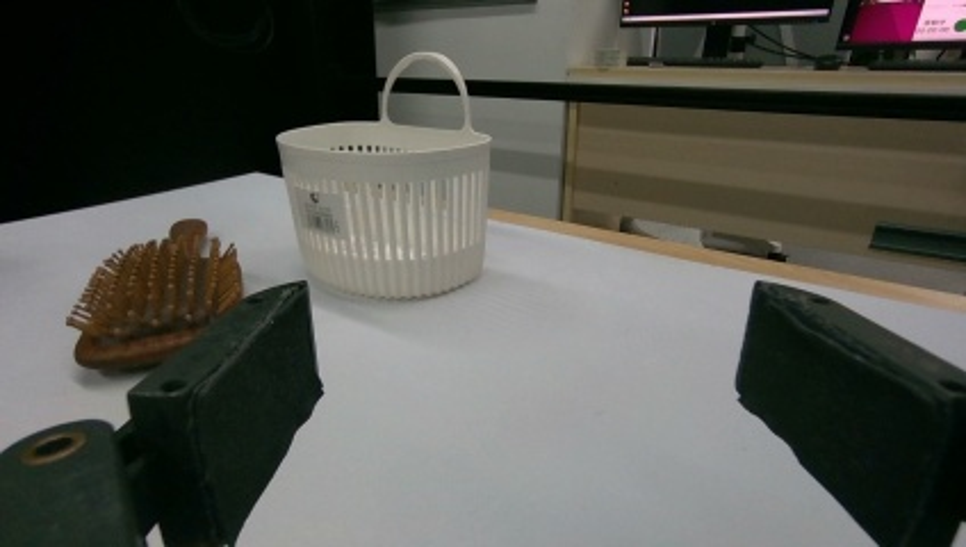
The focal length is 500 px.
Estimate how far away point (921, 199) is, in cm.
111.4
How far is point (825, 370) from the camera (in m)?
0.075
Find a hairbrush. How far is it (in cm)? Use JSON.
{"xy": [153, 299], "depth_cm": 27.1}
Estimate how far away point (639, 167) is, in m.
1.419
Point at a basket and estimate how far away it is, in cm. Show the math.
Location: (388, 210)
Endpoints: (291, 207), (488, 157)
Size in the image = sqrt((488 - 291)^2 + (207 - 157)^2) = 203 px
Actual size: about 13.8 cm
Depth = focal length * actual size / size in the image = 500 * 13.8 / 203 = 34.0 cm
